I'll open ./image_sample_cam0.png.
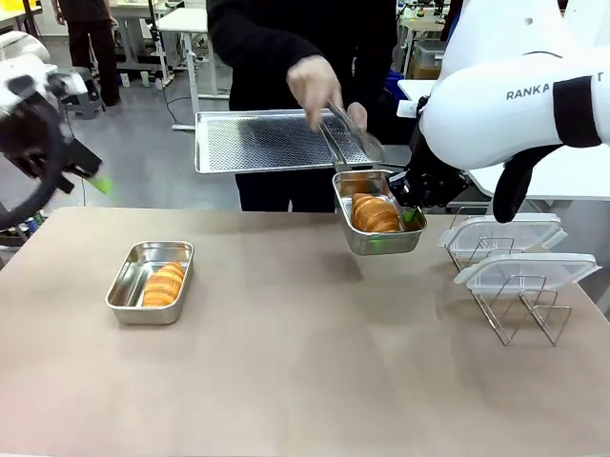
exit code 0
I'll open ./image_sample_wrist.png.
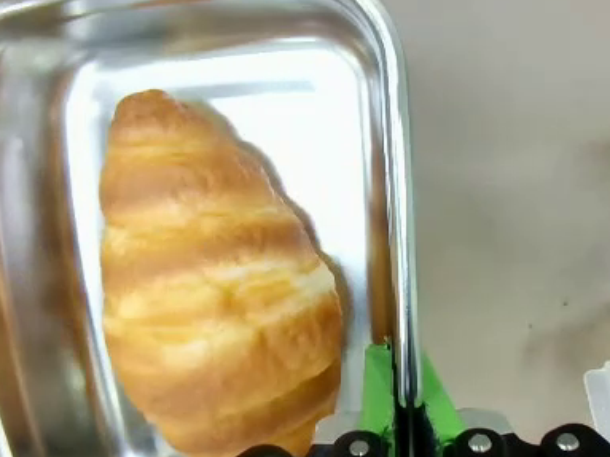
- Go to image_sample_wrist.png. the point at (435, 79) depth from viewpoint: 12.5 inches.
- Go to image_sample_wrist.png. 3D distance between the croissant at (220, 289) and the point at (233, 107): 2.3 inches.
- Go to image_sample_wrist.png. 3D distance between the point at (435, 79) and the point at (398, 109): 8.6 inches.
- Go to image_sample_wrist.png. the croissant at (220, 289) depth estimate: 5.6 inches.
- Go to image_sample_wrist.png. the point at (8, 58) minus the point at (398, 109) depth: 1.6 inches.
